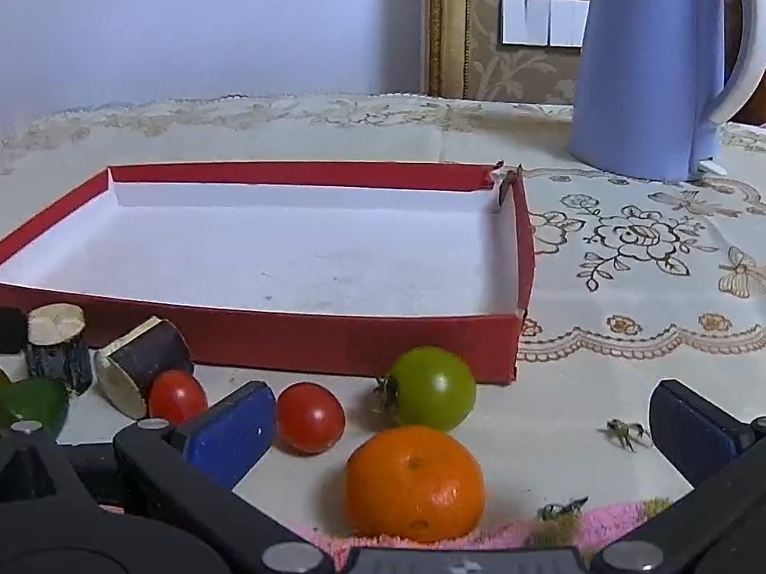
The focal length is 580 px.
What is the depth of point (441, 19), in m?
0.95
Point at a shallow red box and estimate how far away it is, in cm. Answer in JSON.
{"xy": [316, 340], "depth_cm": 23.7}
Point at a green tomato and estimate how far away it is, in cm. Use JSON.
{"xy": [434, 387], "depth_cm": 20.7}
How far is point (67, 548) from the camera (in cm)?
4.9
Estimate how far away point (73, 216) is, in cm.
35.4
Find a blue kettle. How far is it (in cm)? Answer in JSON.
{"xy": [657, 56], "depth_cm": 46.4}
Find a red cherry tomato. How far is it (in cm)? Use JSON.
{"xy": [310, 416], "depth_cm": 20.0}
